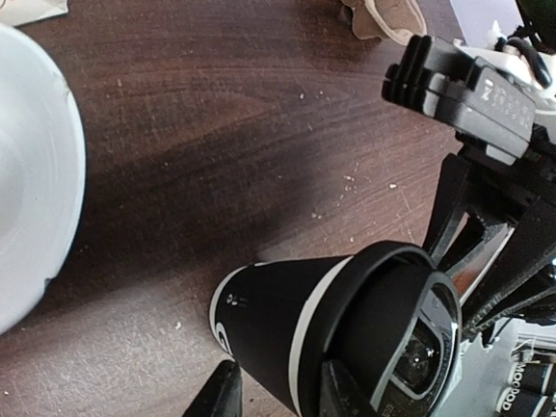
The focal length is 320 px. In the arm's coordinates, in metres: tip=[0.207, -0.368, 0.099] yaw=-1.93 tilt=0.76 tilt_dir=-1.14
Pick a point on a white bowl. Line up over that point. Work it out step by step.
White bowl: pixel (21, 128)
Spot straight below the gripper: (185, 311)
Offset right in the picture ≈ -0.091 m
Offset up in the picture ≈ 0.088 m
Picture right, in the arm's axes = (cos(yaw), sin(yaw)) = (cos(-1.93), sin(-1.93)) = (-0.352, -0.936)
Picture up, in the arm's axes = (-sin(yaw), cos(yaw)) = (0.936, -0.352)
Move = offset right × picture right + offset up × picture up = -0.091 × (-0.352, -0.936) + 0.088 × (0.936, -0.352) = (0.114, 0.054) m
Target = tip + move = (0.207, -0.368) + (0.114, 0.054) = (0.321, -0.314) m
Length of the move = √(0.114² + 0.054²) = 0.126 m
Lined up to begin with (within 0.02 m)? 0.126 ≥ 0.02, so no
